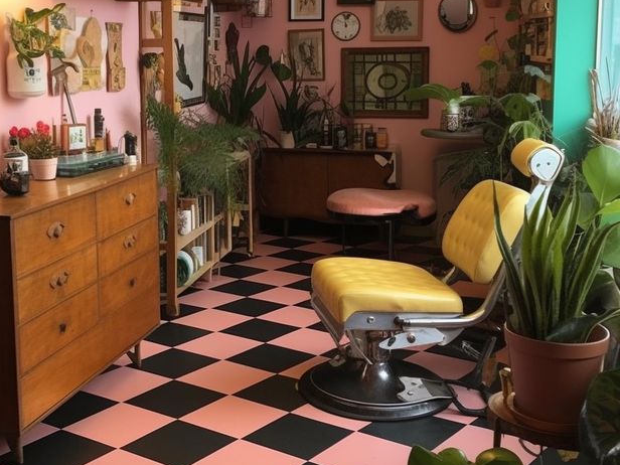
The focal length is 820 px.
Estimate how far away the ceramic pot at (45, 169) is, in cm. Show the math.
Edges: (29, 169), (57, 169)
True size ~ 11.8 cm
Apparent size = 57 - 29 = 28 px
Distance from the camera = focal length * true size / apparent size = 820 * 11.8 / 28 = 345.6 cm
